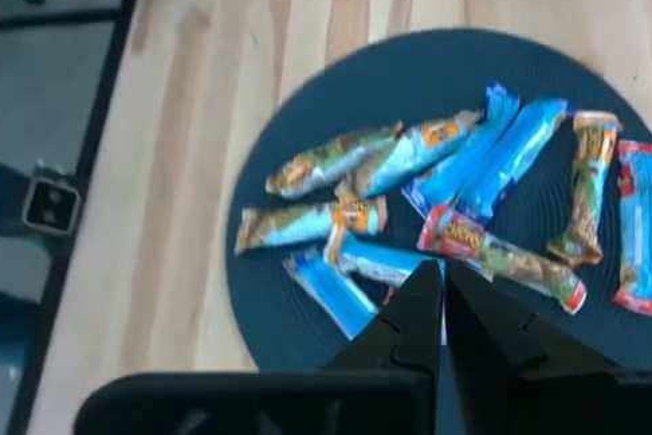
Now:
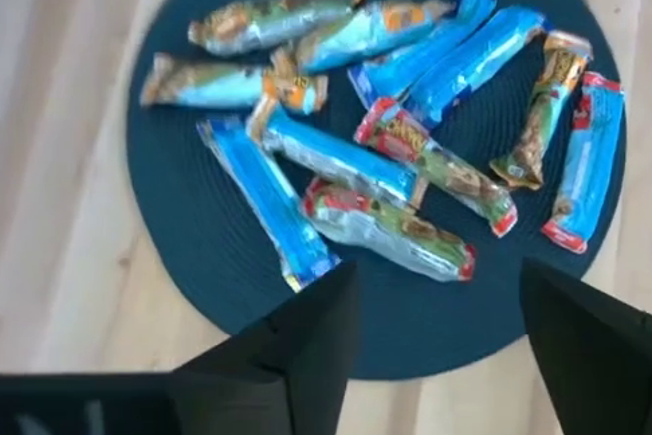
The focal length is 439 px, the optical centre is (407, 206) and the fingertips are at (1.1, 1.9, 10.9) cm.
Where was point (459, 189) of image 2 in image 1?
[523, 276]
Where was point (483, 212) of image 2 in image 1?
[551, 293]
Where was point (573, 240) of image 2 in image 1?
[649, 305]
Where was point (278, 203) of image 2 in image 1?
[360, 317]
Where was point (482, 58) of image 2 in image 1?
[517, 152]
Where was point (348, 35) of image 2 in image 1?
[396, 159]
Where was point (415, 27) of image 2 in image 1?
[452, 139]
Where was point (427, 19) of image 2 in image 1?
[461, 130]
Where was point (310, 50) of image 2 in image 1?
[366, 179]
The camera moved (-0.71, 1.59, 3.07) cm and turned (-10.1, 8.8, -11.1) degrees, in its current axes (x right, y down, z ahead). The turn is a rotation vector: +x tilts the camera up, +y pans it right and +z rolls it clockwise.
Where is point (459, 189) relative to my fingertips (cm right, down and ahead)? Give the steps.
Same point in image 1: (523, 276)
Lens distortion: small
Without the rotation = (523, 276) rotated by (10.1, -8.8, 11.1) degrees = (445, 211)
Parallax in y = 211 - 189 = 22 px
Pixels from centre = 211 - 206 = 5 px
Depth = (focal length · move down - pixels from centre · move ahead) / parallax = (439 · 1.59 - 5 · 3.07) / 22 = (698.01 - 15.35) / 22 = 682.66 / 22 = 31.0 cm
Right of the camera = (x - centre x) · depth / focal length = (459 - 407) · 31.0 / 439 = 3.7 cm
Down from the camera = (y - centre y) · depth / focal length = (189 - 206) · 31.0 / 439 = -1.2 cm
Offset = (right, down, depth) - fingertips = (3.7, -1.2, 31.0) - (1.1, 1.9, 10.9) = (2.6, -3.1, 20.1) cm
Between the fingers? no
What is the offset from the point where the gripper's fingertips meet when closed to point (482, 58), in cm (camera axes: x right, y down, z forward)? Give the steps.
Same point in image 1: (517, 152)
Lens distortion: small
Without the rotation = (517, 152) rotated by (10.1, -8.8, 11.1) degrees = (466, 90)
Parallax in y = 90 - 58 = 32 px
Pixels from centre = 90 - 206 = -116 px
Depth = (focal length · move down - pixels from centre · move ahead) / parallax = (439 · 1.59 - (-116) · 3.07) / 32 = (698.01 - (-356.12)) / 32 = 1054.13 / 32 = 32.9 cm
Right of the camera = (x - centre x) · depth / focal length = (482 - 407) · 32.9 / 439 = 5.6 cm
Down from the camera = (y - centre y) · depth / focal length = (58 - 206) · 32.9 / 439 = -11.1 cm
Offset = (right, down, depth) - fingertips = (5.6, -11.1, 32.9) - (1.1, 1.9, 10.9) = (4.5, -13.0, 22.0) cm
Between the fingers? no
